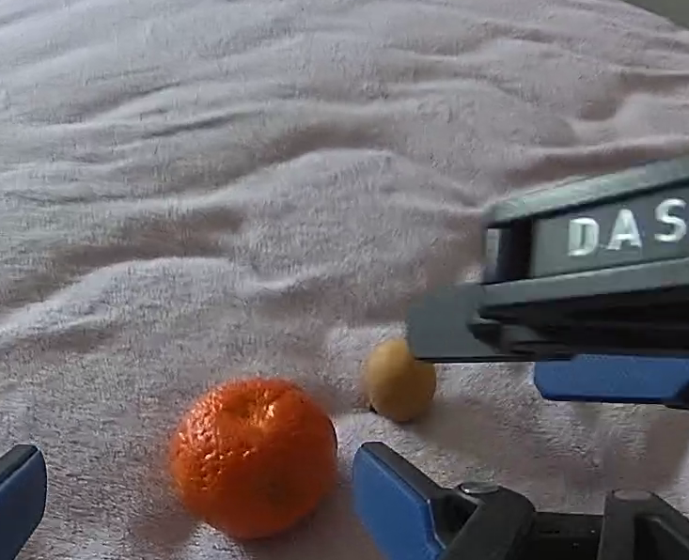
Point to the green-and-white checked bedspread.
Not in frame.
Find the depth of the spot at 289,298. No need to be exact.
Approx. 274mm.
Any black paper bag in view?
No.
